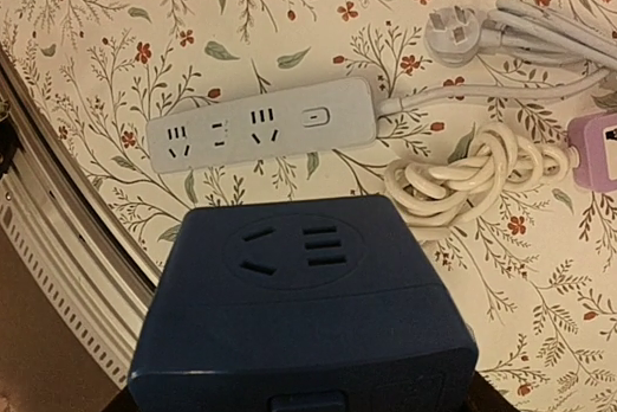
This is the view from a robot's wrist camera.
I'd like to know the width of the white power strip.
about 42 mm
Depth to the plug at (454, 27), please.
about 235 mm
